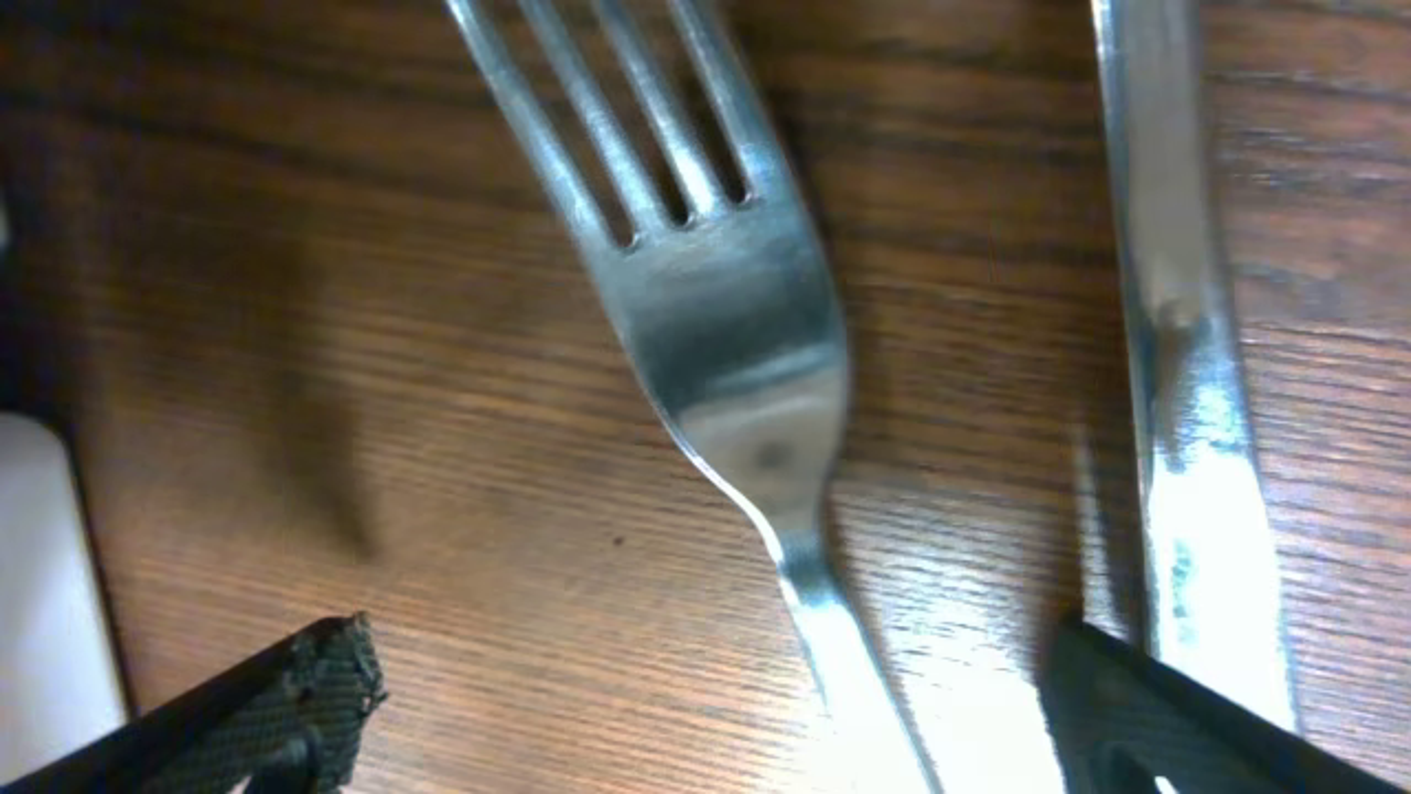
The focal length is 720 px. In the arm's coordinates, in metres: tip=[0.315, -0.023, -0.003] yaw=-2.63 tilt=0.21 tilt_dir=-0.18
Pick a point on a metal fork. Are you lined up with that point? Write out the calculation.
Metal fork: pixel (717, 296)
Where the gripper would land: (709, 611)
Offset right in the picture ≈ 0.001 m
Offset up in the picture ≈ 0.047 m
Picture right, in the arm's axes = (cos(yaw), sin(yaw)) = (cos(-2.63), sin(-2.63)) = (-0.872, -0.490)
Picture up, in the arm's axes = (-sin(yaw), cos(yaw)) = (0.490, -0.872)
Move = offset right × picture right + offset up × picture up = 0.001 × (-0.872, -0.490) + 0.047 × (0.490, -0.872) = (0.022, -0.041) m
New position = tip + move = (0.315, -0.023) + (0.022, -0.041) = (0.337, -0.064) m
Length of the move = √(0.022² + (-0.041)²) = 0.047 m
Lined up (within 0.02 m)? 0.047 ≥ 0.02, so no
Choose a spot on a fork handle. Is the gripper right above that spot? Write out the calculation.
Fork handle: pixel (874, 728)
Where the gripper would land: (709, 611)
Offset right in the picture ≈ 0.026 m
Offset up in the picture ≈ -0.017 m
Picture right, in the arm's axes = (cos(yaw), sin(yaw)) = (cos(-2.63), sin(-2.63)) = (-0.872, -0.490)
Picture up, in the arm's axes = (-sin(yaw), cos(yaw)) = (0.490, -0.872)
Move = offset right × picture right + offset up × picture up = 0.026 × (-0.872, -0.490) + (-0.017) × (0.490, -0.872) = (-0.031, 0.002) m
New position = tip + move = (0.315, -0.023) + (-0.031, 0.002) = (0.284, -0.021) m
Length of the move = √((-0.031)² + 0.002²) = 0.031 m
Lined up (within 0.02 m)? 0.031 ≥ 0.02, so no
